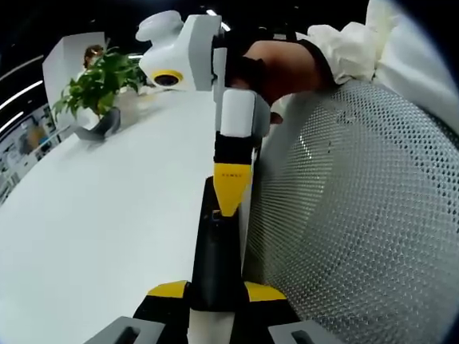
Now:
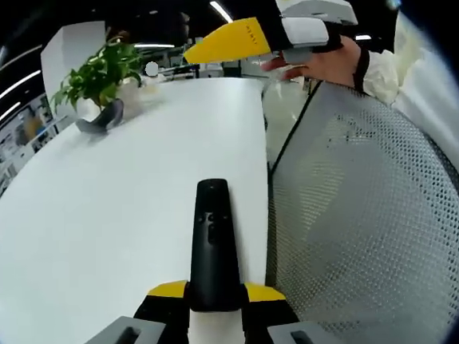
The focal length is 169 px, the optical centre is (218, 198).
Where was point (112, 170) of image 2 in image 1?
[107, 173]
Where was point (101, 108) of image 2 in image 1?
[100, 116]
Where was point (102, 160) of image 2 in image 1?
[99, 164]
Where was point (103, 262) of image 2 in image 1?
[92, 255]
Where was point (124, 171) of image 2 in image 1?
[117, 173]
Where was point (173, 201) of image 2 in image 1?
[159, 198]
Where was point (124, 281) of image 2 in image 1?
[109, 272]
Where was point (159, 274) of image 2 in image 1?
[140, 265]
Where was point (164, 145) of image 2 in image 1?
[156, 149]
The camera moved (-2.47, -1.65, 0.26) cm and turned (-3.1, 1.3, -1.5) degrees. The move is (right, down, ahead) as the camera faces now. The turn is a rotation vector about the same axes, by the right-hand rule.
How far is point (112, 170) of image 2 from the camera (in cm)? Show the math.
In image 1: (107, 173)
Lens distortion: too large to triangulate
Estimated depth ≈ 26.2 cm
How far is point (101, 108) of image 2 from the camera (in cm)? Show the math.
In image 1: (100, 116)
Lens distortion: too large to triangulate
Estimated depth ≈ 41.9 cm
